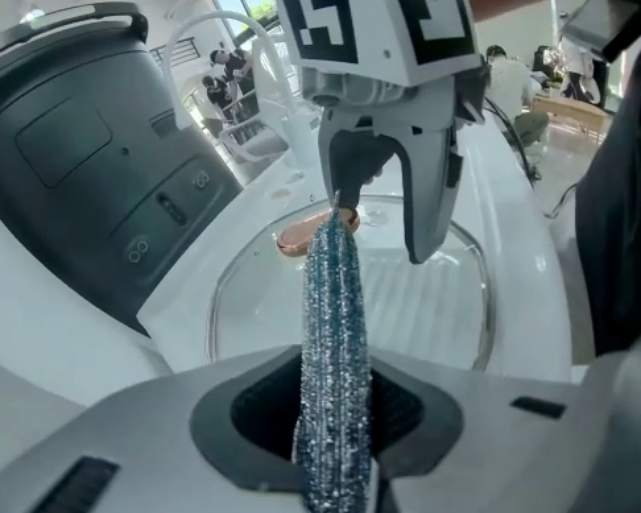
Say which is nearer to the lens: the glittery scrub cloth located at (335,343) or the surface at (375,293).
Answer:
The glittery scrub cloth located at (335,343)
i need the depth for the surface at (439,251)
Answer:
~21.4 cm
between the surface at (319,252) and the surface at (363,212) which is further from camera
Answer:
The surface at (363,212)
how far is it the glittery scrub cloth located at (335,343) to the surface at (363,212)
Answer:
~27.0 cm
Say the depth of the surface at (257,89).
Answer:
~71.6 cm
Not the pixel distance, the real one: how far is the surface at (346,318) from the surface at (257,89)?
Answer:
~107.2 cm
